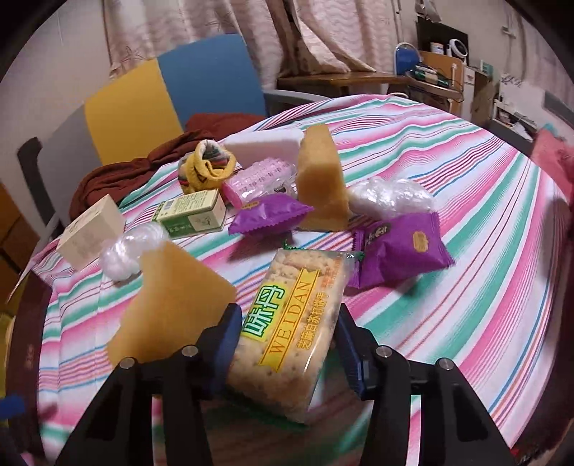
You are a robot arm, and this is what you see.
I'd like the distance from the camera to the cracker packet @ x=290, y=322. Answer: about 10.3 centimetres
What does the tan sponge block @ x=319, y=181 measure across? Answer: about 3.2 centimetres
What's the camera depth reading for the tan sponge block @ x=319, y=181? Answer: about 14.1 centimetres
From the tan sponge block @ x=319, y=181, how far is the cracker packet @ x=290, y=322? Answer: about 9.2 centimetres
